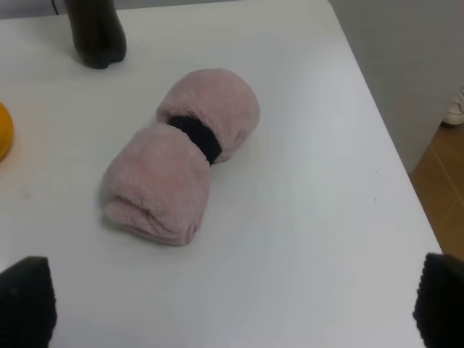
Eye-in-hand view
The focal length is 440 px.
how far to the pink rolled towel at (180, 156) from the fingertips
25.8 cm.

